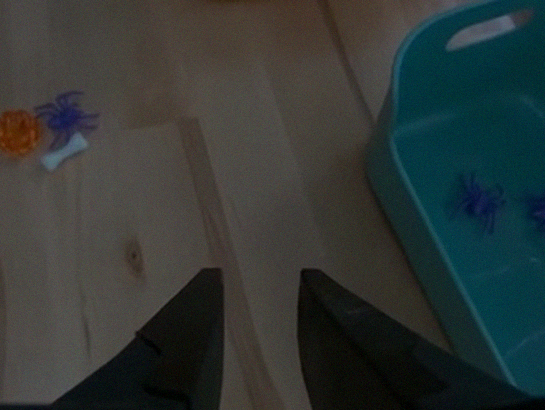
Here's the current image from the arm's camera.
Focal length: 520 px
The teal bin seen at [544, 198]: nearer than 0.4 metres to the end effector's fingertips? yes
